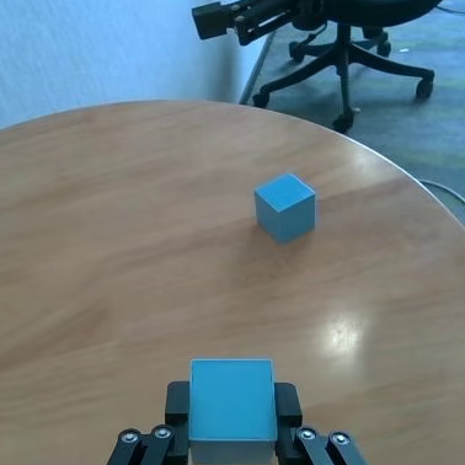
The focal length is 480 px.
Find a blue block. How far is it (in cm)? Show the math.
Pixel: (233, 428)
Edges: (233, 359), (233, 464)
Size in the image = 464 - 359 = 105 px
True size ~ 3.7 cm
Depth = focal length * true size / size in the image = 480 * 3.7 / 105 = 16.9 cm
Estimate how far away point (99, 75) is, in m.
0.90
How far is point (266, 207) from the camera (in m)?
0.32
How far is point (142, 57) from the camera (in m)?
1.05
